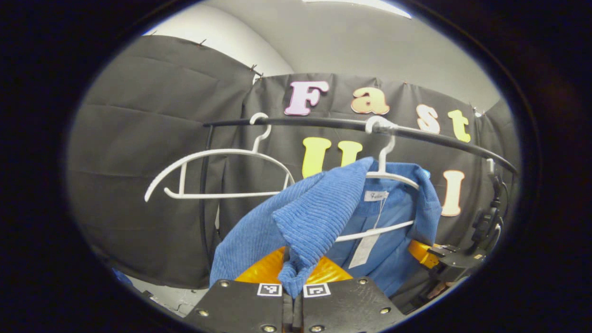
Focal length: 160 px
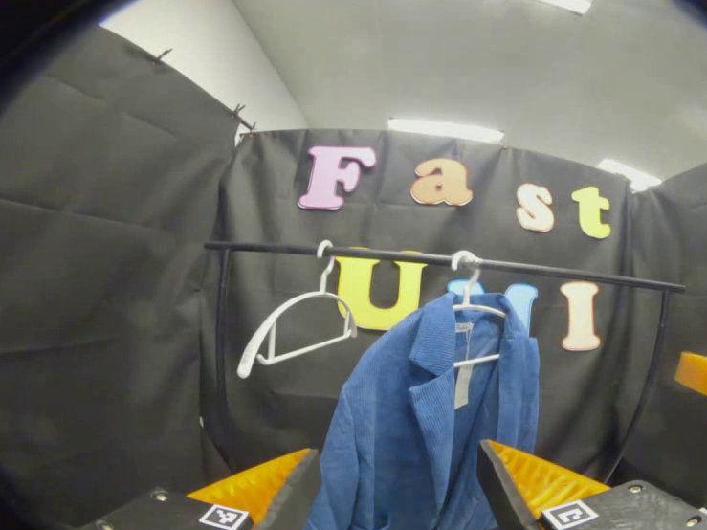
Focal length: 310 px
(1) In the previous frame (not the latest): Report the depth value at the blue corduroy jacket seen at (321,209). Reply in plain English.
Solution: The blue corduroy jacket seen at (321,209) appears at a camera distance of 0.124 m.
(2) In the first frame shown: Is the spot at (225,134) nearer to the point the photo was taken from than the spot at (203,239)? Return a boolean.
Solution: false
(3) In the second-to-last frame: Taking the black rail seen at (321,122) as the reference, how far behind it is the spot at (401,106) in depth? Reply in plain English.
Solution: The difference in camera distance, the spot at (401,106) minus the black rail seen at (321,122), is 0.431 m.
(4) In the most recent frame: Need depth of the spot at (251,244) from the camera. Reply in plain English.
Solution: The spot at (251,244) has a depth from the camera of 0.574 m.
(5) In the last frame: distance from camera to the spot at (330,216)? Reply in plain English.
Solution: The camera depth at the spot at (330,216) is 1.160 m.
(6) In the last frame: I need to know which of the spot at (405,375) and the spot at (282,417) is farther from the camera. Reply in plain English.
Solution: Of the spot at (405,375) and the spot at (282,417), the camera is farther from the spot at (282,417).
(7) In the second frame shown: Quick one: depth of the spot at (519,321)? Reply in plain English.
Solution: From the lens, the spot at (519,321) is about 0.479 m away.
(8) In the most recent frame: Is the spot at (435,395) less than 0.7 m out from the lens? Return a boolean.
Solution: true
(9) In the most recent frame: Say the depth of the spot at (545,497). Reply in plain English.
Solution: The spot at (545,497) sits 0.061 m from the camera.
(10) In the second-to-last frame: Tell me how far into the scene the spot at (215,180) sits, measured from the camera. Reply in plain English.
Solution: The estimated depth of the spot at (215,180) from the camera is 0.950 m.
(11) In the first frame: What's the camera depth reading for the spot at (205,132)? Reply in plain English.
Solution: The distance from the camera to the spot at (205,132) is 0.867 m.
